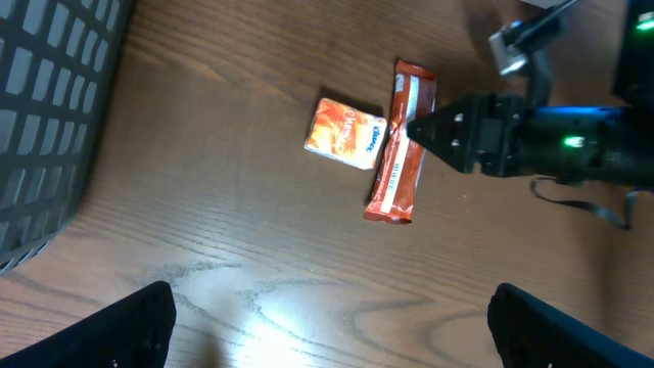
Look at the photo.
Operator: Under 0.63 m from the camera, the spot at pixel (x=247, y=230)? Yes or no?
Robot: yes
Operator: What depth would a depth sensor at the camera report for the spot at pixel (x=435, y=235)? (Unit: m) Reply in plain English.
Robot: The camera is 0.386 m from the spot at pixel (x=435, y=235).
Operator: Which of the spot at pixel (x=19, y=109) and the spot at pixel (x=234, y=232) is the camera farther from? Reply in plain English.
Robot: It's the spot at pixel (x=234, y=232).
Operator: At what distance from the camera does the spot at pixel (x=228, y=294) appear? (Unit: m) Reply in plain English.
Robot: It's 0.357 m away.
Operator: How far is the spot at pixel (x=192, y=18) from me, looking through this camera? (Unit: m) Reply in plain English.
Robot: Maybe 0.335 m.
